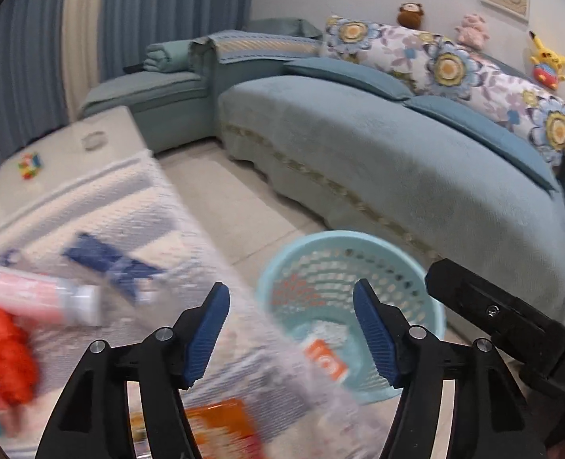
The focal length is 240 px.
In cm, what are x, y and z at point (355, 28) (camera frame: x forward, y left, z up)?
(93.2, -38.1, 108.2)

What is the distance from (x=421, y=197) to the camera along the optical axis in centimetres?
53.2

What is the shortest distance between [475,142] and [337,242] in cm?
66.8

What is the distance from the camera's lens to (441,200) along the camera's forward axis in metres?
0.49

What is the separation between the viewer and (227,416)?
0.14 metres

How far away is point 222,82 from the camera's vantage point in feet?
3.30

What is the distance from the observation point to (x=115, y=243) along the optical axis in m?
0.26

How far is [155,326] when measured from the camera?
0.630 ft

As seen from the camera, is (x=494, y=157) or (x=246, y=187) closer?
(x=494, y=157)

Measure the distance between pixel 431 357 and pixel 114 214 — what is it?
384 millimetres

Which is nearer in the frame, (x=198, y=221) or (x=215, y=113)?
(x=198, y=221)

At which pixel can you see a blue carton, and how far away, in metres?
[110, 265], 0.166 metres

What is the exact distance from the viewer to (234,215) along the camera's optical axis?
926 millimetres

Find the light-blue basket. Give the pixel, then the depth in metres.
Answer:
(430,311), 0.307 metres

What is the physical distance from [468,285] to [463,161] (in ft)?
1.99

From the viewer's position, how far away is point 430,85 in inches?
32.14

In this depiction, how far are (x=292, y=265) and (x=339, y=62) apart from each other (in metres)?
1.09

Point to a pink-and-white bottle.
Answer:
(43,297)

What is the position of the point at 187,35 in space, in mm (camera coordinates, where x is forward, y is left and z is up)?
(1561, 885, 1746)

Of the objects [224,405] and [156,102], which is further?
[156,102]
